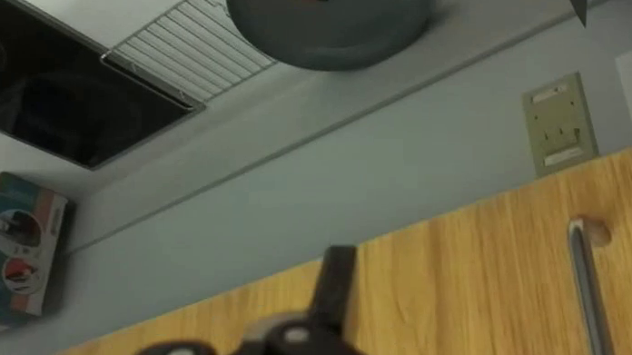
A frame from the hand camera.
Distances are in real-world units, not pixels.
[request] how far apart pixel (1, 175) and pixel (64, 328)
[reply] 29.7 centimeters
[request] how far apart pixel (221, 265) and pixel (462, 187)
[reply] 42.4 centimeters
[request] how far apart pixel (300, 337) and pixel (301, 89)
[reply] 94.5 centimeters
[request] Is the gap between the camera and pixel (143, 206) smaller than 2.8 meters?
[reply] yes
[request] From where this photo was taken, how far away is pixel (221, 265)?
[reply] 102.8 centimeters
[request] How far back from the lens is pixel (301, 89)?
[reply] 104.6 centimeters
